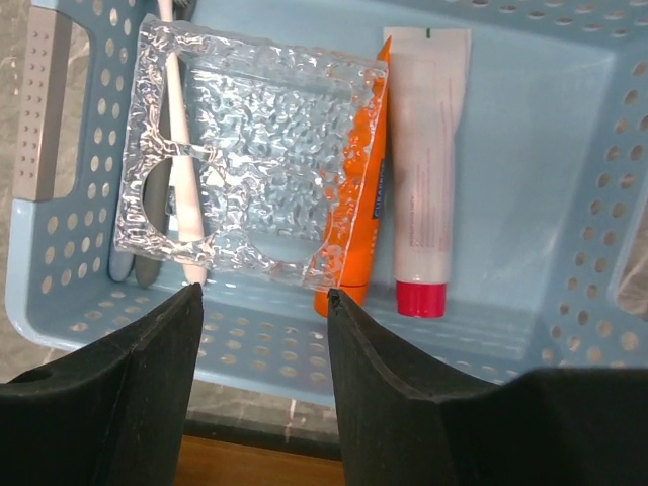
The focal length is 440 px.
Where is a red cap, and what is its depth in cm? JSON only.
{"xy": [421, 298], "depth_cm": 24.1}
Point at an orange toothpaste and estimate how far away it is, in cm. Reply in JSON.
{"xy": [352, 235], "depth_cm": 23.6}
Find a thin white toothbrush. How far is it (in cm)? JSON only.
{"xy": [183, 177], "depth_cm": 25.3}
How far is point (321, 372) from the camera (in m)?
0.218
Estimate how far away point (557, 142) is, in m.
0.256
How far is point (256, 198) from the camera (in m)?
0.265
